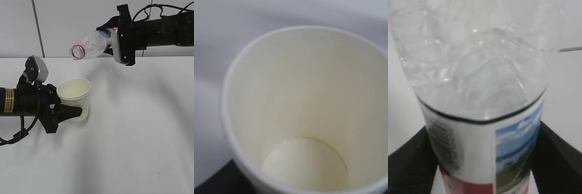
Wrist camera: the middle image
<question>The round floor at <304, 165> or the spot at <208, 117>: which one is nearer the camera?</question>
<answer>The round floor at <304, 165> is closest.</answer>
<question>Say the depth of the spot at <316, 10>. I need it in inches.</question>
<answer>I'd say 16.0 in.</answer>
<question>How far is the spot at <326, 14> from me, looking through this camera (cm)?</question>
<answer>Somewhere near 40.0 cm.</answer>
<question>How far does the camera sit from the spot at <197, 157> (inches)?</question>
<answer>Estimated at 7.9 in.</answer>
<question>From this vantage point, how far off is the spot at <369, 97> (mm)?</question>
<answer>It's about 104 mm away.</answer>
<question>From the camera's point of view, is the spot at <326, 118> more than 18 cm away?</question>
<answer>No.</answer>
